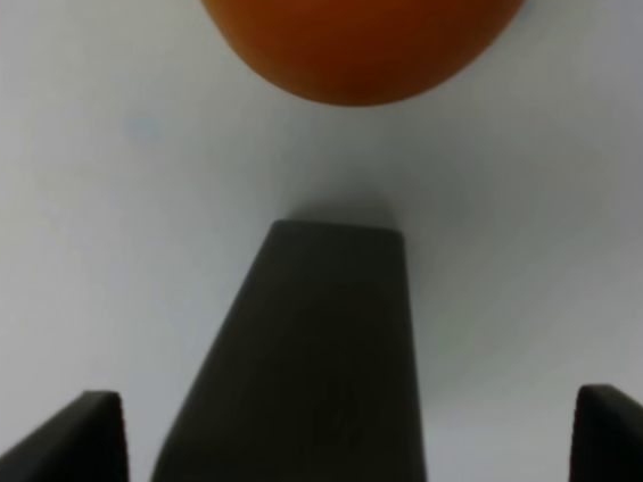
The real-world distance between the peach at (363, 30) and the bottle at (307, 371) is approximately 59 millimetres.
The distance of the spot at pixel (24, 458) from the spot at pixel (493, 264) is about 132 millimetres.
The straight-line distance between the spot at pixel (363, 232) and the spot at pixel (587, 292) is 67 millimetres.
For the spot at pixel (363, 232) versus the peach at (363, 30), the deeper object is the spot at pixel (363, 232).
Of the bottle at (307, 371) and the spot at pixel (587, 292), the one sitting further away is the spot at pixel (587, 292).
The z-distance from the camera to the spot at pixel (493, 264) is 189 millimetres.
